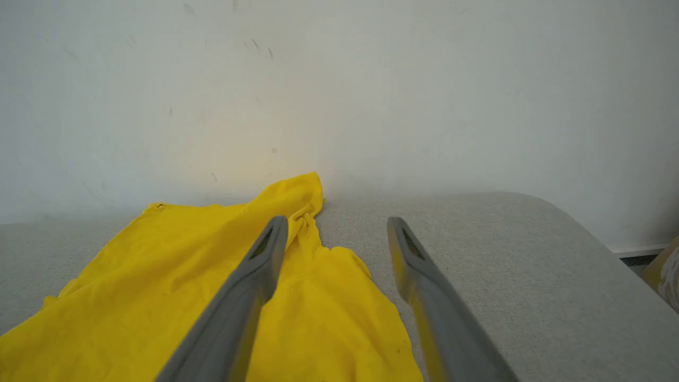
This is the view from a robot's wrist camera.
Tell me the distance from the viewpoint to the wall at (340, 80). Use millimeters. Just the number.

378

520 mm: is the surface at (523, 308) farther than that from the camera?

No

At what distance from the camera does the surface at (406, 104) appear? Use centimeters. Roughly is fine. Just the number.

40

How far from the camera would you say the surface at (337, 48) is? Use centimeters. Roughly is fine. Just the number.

35

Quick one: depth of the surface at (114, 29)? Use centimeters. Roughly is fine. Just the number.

34

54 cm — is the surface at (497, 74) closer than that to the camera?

Yes

